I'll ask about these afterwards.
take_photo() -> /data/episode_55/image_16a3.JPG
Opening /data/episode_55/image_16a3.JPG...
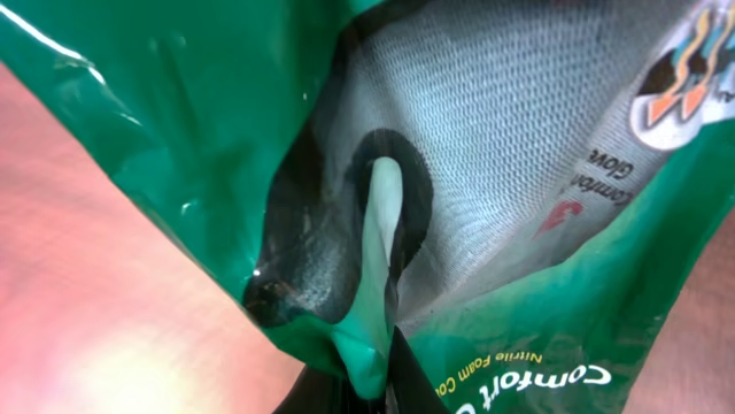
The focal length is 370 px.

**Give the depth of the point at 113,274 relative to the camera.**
The point at 113,274 is at a depth of 20.7 cm.

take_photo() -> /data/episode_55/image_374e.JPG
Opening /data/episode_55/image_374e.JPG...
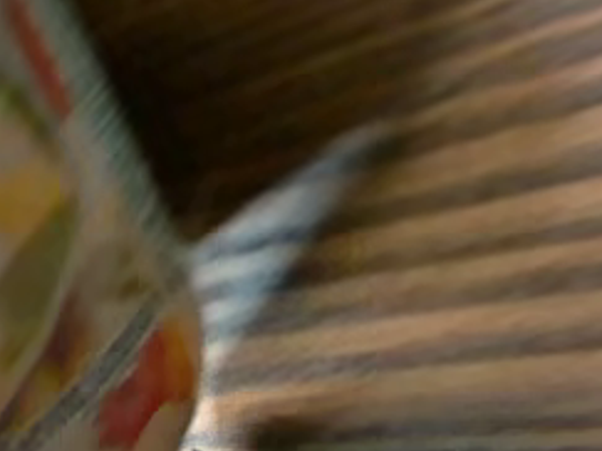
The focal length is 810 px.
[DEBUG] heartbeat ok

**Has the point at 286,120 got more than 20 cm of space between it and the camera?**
No.

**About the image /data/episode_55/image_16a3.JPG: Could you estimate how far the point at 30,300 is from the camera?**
The distance between the lens and the point at 30,300 is 21.3 cm.

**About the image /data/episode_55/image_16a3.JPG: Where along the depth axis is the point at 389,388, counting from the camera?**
The range from the camera to the point at 389,388 is 6.7 cm.

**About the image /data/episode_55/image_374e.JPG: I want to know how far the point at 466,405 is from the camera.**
The depth at the point at 466,405 is 8.4 cm.

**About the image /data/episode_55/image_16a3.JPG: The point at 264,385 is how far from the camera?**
In camera coordinates, the point at 264,385 has a depth of 18.9 cm.

